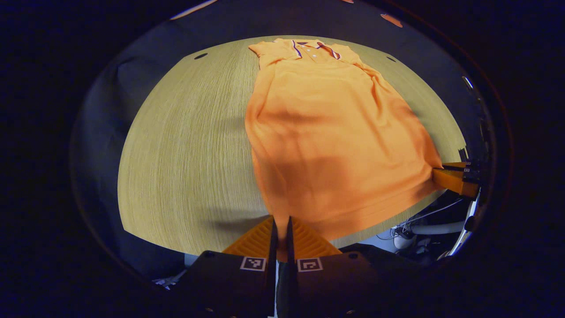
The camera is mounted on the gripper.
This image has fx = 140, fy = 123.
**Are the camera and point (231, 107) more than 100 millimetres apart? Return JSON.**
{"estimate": true}

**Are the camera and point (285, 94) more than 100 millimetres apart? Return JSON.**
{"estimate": true}

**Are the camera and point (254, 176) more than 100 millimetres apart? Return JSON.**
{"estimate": true}

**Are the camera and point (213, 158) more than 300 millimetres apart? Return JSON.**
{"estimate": false}

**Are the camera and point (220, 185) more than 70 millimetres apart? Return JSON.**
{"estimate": true}

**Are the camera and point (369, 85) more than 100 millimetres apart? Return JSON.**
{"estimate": true}

